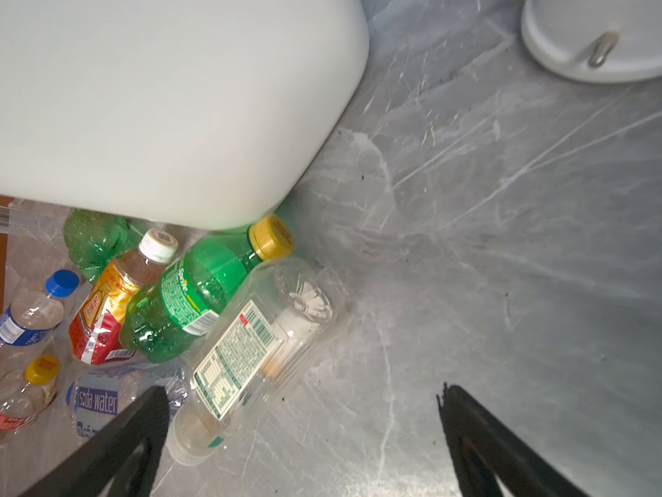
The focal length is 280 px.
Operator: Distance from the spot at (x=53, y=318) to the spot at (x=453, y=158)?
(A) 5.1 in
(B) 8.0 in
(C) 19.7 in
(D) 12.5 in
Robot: C
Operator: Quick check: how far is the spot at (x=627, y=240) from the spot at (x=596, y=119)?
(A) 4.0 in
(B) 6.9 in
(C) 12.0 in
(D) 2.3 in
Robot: D
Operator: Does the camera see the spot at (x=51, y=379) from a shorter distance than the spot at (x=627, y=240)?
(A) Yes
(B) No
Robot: B
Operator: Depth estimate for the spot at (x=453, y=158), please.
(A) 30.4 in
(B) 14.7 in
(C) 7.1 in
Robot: C
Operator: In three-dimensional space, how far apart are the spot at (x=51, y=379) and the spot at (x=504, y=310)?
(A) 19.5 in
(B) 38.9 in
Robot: A
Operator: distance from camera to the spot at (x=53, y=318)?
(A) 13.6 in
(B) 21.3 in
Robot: A
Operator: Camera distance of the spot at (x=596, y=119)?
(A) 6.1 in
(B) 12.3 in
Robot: A
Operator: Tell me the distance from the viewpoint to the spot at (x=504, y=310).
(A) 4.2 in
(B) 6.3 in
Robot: B
